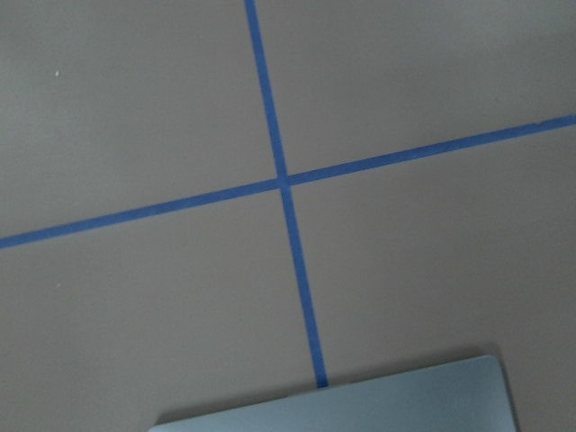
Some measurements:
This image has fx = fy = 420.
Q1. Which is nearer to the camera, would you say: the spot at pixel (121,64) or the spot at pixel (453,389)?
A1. The spot at pixel (453,389) is closer.

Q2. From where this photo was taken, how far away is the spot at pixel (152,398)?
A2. Roughly 36.4 cm.

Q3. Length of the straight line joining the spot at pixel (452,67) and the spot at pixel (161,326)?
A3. Roughly 35.1 cm.

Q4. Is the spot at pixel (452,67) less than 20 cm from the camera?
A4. No

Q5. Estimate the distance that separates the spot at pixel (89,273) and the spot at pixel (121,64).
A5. It's about 19.8 cm.

